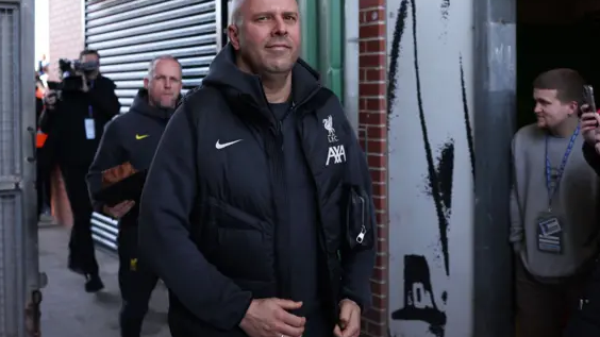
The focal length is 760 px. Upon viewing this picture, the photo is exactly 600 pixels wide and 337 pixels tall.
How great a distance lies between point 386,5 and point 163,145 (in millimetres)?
2723

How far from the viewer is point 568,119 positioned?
4194mm

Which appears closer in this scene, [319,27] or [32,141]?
[32,141]

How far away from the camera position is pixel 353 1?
4.96m

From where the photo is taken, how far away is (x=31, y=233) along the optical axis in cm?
390

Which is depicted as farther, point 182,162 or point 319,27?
point 319,27

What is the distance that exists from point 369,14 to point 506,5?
92 cm

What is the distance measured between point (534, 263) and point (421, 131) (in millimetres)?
1095

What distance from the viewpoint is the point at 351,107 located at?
16.6 feet

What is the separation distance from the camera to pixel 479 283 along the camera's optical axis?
4.56m

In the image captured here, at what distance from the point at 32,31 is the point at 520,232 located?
290 centimetres

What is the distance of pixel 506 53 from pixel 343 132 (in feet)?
6.68

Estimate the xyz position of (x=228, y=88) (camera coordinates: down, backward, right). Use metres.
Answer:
(-0.27, -2.61, -0.25)

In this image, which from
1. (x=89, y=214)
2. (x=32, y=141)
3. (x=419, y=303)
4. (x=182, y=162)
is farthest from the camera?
(x=89, y=214)

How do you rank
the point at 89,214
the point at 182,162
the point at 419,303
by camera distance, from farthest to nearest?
the point at 89,214
the point at 419,303
the point at 182,162

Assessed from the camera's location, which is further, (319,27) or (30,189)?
(319,27)

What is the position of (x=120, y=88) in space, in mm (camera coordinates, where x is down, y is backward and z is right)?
(-1018, -9742, -2288)

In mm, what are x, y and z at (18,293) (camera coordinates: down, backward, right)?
(647, -3947, -1450)

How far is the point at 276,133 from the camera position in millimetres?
2601

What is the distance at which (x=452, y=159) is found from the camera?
4682mm

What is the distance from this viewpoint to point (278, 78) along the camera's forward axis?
8.78ft

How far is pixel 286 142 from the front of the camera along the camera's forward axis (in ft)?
8.65

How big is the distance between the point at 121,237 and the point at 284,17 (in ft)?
9.45
